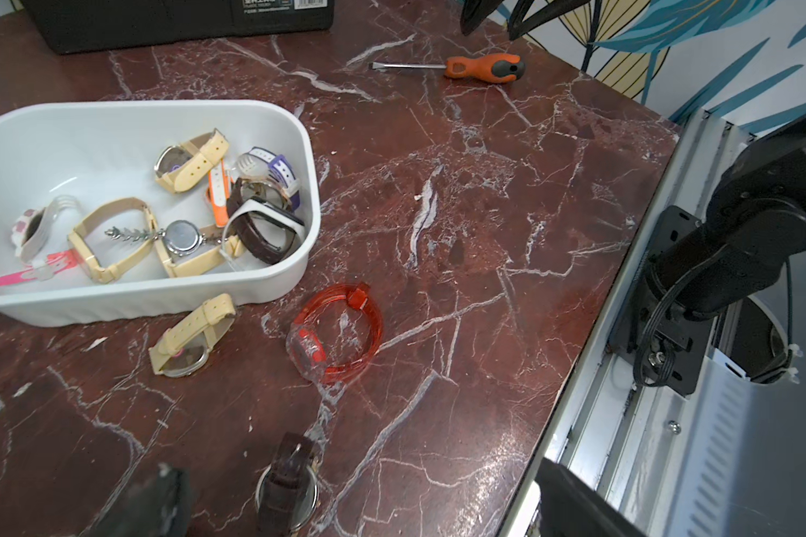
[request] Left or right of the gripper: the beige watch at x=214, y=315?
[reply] Left
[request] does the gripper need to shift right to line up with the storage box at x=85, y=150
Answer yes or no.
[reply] No
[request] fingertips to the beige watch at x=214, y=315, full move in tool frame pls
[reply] Left: 9.8 cm, then down: 4.3 cm, then forward: 14.0 cm
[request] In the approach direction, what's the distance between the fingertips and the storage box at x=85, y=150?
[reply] 25.6 cm
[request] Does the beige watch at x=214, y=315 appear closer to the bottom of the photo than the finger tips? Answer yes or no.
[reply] No
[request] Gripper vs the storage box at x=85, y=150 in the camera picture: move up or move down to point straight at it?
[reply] Up
